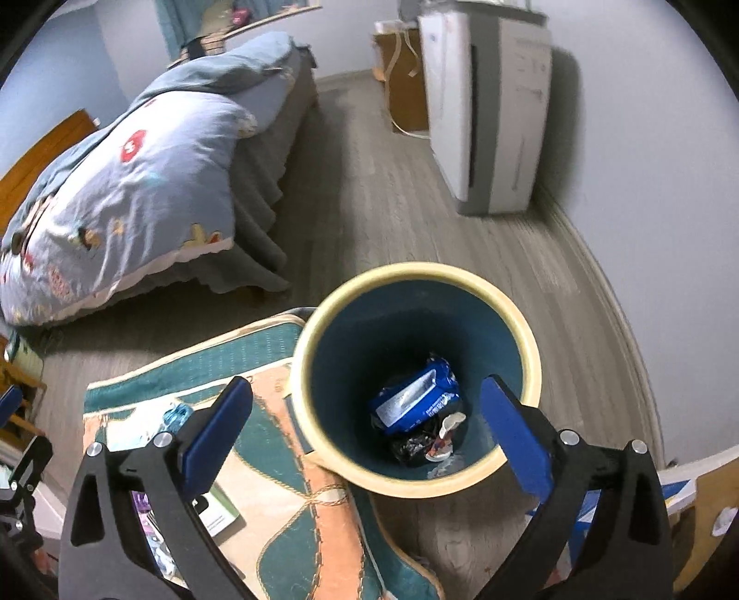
Measured along its longest side, the blue wrapper at (398,409) is about 15 cm.
Judging by eye, the blue wrapper at (398,409) is 42 cm from the camera.
